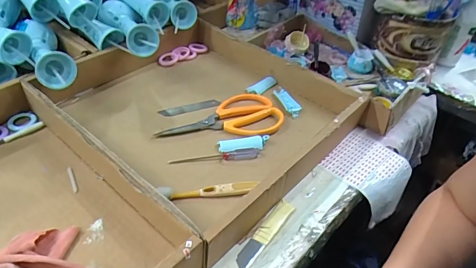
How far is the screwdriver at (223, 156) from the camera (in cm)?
47.8
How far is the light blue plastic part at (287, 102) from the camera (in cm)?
58.4
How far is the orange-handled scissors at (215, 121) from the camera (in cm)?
54.5
